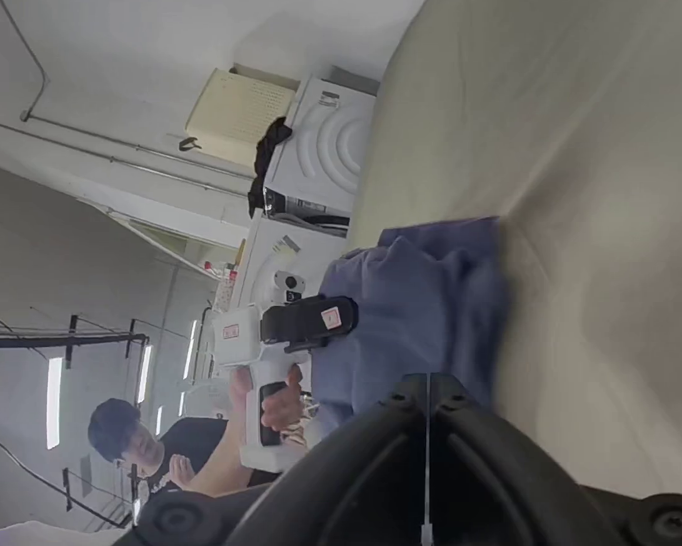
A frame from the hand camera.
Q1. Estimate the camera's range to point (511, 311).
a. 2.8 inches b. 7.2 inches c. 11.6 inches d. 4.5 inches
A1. b

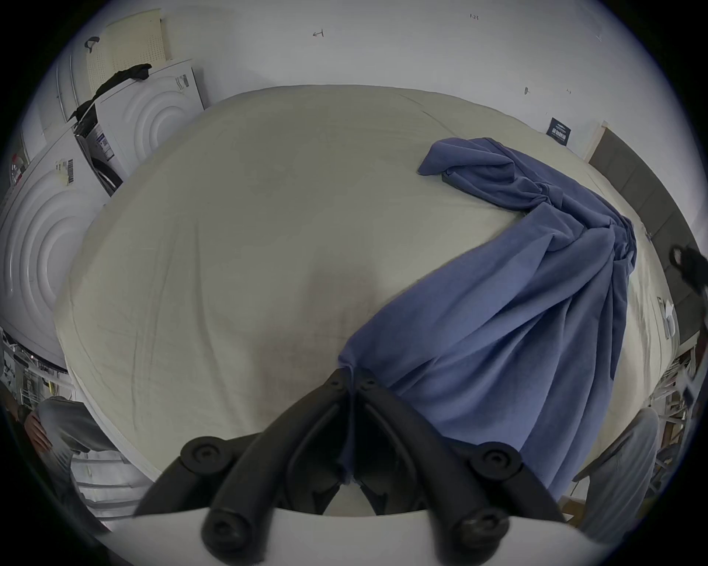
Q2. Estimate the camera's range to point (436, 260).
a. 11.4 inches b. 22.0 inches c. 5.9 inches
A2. c

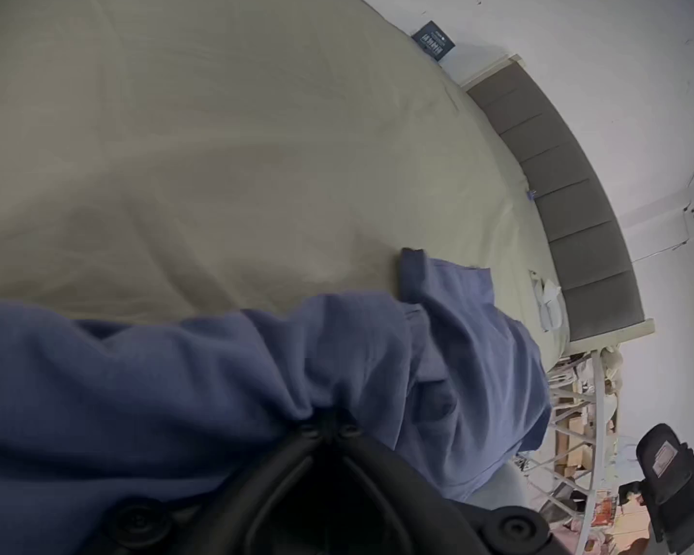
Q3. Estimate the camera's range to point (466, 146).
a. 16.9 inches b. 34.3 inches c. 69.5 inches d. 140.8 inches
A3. a

